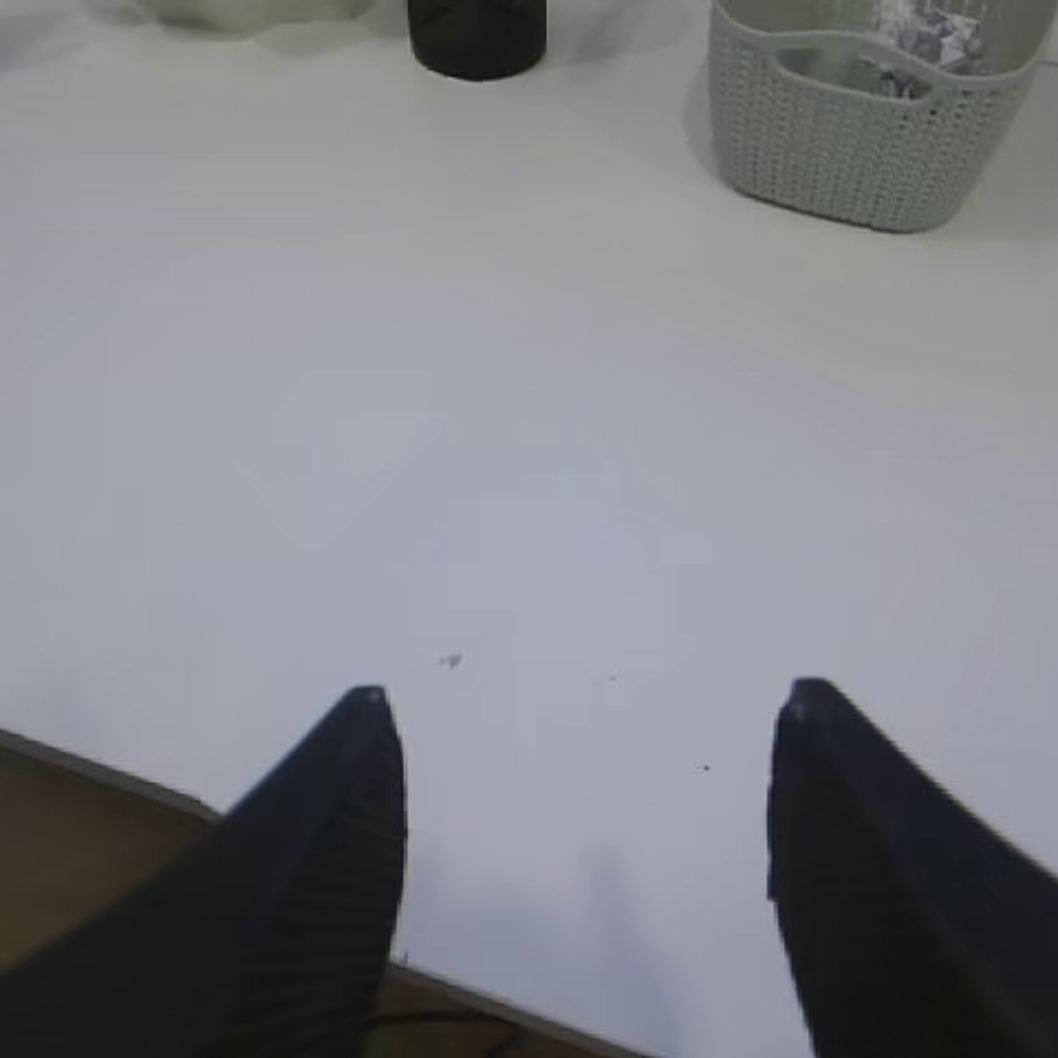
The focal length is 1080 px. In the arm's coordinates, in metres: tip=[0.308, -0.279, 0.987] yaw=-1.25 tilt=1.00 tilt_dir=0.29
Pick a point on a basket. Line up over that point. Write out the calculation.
Basket: pixel (865, 131)
Going straight down, the gripper lands at: (541, 1007)
Gap right in the picture ≈ 0.146 m
Gap up in the picture ≈ 0.358 m
Picture right, in the arm's axes = (cos(yaw), sin(yaw)) = (cos(-1.25), sin(-1.25)) = (0.315, -0.949)
Picture up, in the arm's axes = (-sin(yaw), cos(yaw)) = (0.949, 0.315)
Move = gap right × picture right + gap up × picture up = 0.146 × (0.315, -0.949) + 0.358 × (0.949, 0.315) = (0.386, -0.026) m
Goal = tip + move = (0.308, -0.279) + (0.386, -0.026) = (0.694, -0.305) m
Distance to move = √(0.386² + (-0.026)²) = 0.387 m
Lined up already (within 0.02 m)? 0.387 ≥ 0.02, so no
